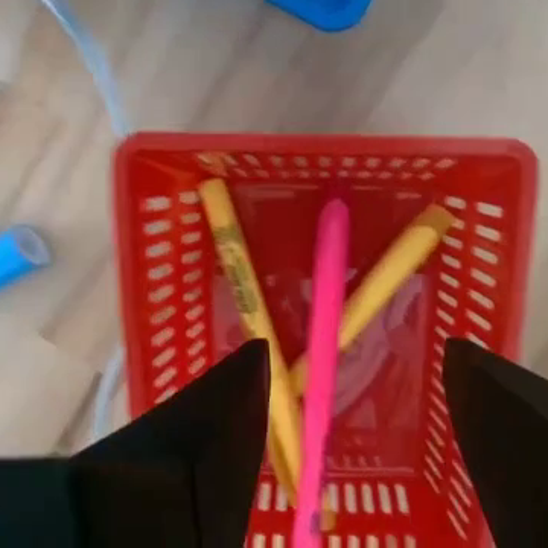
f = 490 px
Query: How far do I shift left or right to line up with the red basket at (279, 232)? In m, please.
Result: Left 0.024 meters.
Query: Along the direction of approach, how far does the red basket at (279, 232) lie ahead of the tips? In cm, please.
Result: 8.7 centimeters.
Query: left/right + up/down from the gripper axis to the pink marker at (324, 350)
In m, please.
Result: Left 0.007 meters, then down 0.027 meters.
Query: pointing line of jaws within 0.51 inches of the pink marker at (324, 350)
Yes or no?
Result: No.
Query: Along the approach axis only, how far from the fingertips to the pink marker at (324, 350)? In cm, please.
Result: 5.6 centimeters.
